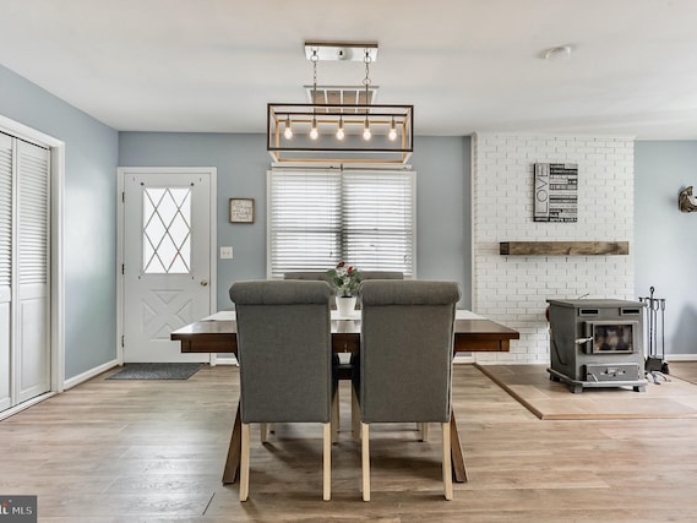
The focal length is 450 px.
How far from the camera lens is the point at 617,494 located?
2.09 metres

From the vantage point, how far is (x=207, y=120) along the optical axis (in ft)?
14.0

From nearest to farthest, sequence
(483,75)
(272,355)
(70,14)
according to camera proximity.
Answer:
1. (272,355)
2. (70,14)
3. (483,75)

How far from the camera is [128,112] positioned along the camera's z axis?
4.02m

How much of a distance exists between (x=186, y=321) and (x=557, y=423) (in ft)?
11.5

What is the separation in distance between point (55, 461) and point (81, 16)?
241cm

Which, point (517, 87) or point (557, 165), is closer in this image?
point (517, 87)

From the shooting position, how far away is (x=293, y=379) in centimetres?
200

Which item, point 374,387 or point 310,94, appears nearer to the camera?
point 374,387

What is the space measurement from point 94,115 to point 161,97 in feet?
3.11

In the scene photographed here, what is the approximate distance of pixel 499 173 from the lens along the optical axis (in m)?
4.72

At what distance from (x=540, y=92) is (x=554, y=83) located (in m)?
0.17

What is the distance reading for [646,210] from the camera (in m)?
4.90

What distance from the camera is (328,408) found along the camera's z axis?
2.03 meters

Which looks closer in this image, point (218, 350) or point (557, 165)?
point (218, 350)

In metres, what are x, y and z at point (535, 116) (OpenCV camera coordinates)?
(1.75, -1.35, 4.21)

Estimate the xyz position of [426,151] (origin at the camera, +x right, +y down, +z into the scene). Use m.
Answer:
(0.83, -1.18, 4.80)

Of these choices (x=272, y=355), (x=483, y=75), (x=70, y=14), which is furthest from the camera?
(x=483, y=75)

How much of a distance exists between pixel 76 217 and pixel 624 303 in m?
4.73

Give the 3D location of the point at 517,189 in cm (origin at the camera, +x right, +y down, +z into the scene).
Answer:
(177, -76, 474)

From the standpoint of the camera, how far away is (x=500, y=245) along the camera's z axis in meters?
4.68

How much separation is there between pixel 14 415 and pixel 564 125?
5.26 metres

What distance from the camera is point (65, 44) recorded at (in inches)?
108
